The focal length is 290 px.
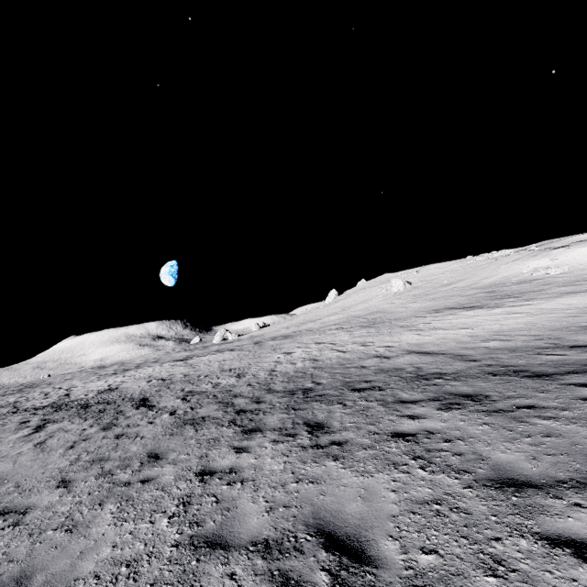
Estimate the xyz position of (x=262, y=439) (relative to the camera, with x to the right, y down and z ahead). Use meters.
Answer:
(-0.76, 3.61, 7.25)

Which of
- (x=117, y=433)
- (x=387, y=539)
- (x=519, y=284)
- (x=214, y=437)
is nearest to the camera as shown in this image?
(x=387, y=539)

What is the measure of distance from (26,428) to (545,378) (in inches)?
825

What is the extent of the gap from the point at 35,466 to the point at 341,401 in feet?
29.7

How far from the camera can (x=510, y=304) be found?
2231 centimetres

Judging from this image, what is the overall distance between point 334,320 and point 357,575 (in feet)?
136

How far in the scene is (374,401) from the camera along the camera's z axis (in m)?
8.65

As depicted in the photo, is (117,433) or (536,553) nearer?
(536,553)

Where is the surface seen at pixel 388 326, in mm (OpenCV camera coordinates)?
(8222, 2820, 25422)

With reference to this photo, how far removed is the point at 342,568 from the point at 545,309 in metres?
21.5

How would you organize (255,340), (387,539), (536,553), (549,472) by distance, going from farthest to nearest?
(255,340)
(549,472)
(387,539)
(536,553)

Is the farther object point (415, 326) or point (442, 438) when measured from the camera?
point (415, 326)

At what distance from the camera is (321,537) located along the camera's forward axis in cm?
369

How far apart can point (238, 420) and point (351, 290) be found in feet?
219

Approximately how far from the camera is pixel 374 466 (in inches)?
201

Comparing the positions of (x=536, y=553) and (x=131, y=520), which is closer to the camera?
(x=536, y=553)

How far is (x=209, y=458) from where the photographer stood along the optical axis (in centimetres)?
673

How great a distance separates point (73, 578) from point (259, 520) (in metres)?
2.39

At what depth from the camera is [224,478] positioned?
5652 mm

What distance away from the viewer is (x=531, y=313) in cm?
1812

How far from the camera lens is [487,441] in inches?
206

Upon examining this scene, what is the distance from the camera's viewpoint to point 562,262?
1177 inches

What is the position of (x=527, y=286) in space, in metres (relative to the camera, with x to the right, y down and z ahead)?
(21.50, -0.63, 26.92)
